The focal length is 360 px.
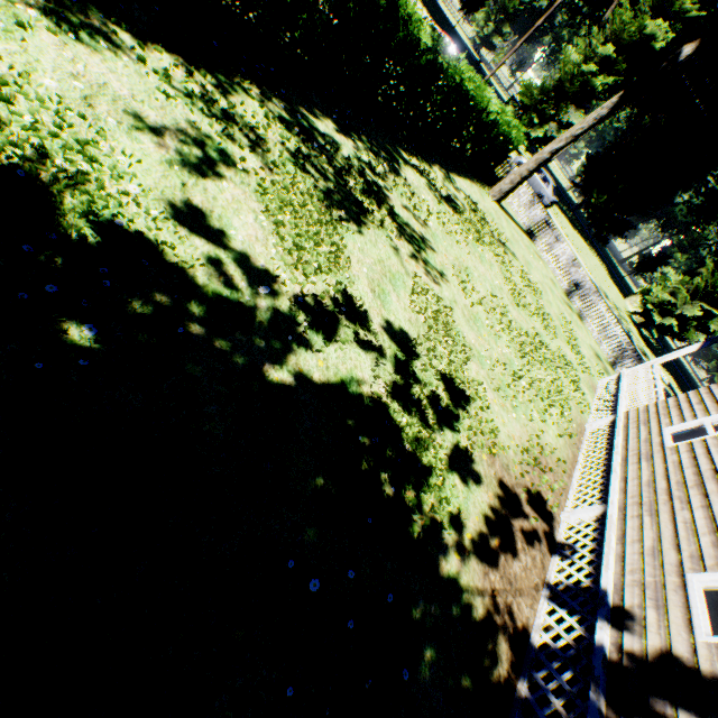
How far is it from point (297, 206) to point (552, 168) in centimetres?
9065

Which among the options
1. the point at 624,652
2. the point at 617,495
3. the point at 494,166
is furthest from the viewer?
the point at 494,166

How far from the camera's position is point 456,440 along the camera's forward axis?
20.0ft

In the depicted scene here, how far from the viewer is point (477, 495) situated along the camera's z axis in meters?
5.79

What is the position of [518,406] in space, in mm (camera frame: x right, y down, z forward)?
(3778, 1127, 8484)

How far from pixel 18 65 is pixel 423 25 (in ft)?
33.5

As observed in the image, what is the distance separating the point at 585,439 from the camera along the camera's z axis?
10469 mm

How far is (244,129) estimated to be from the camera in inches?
237

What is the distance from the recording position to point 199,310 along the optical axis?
3.90m

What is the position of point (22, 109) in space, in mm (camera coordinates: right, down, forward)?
(-3356, -2493, 3586)

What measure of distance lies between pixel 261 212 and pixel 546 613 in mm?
7573

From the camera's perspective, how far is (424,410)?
19.1ft

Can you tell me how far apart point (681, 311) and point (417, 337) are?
136ft

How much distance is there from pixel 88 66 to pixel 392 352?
214 inches

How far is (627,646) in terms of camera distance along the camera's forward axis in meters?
4.22

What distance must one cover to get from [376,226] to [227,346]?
5008 mm

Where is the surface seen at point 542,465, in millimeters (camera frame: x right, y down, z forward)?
(4048, 2339, 7922)

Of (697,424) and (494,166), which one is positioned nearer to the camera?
(697,424)

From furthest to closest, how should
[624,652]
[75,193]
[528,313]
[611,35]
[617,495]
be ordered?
[611,35]
[528,313]
[617,495]
[624,652]
[75,193]

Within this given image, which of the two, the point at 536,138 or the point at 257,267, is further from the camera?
the point at 536,138

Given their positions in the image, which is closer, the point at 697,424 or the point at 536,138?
the point at 697,424

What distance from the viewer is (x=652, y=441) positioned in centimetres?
827

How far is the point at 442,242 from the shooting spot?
10031 mm
